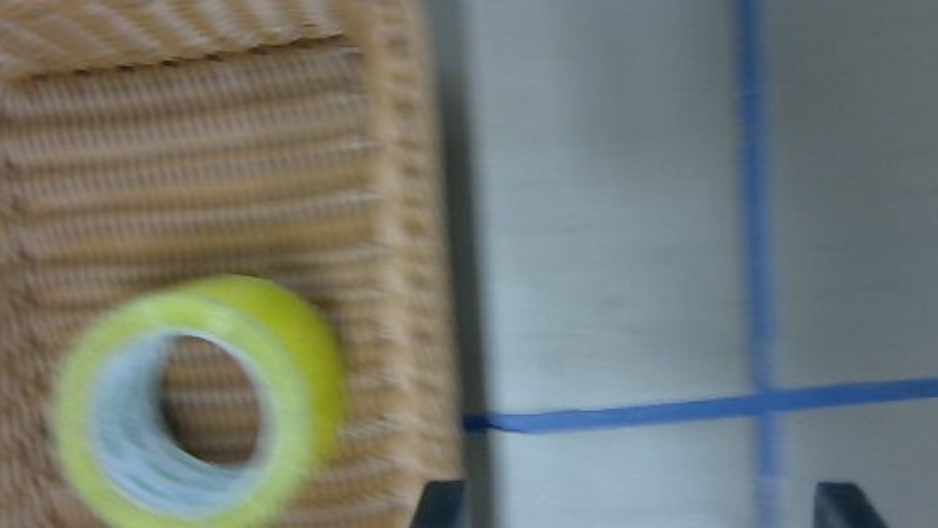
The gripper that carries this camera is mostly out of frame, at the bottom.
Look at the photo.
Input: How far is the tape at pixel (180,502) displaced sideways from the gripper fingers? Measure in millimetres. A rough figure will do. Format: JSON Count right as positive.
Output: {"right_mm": -182}
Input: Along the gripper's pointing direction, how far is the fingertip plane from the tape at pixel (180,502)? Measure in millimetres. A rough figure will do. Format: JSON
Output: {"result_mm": 206}
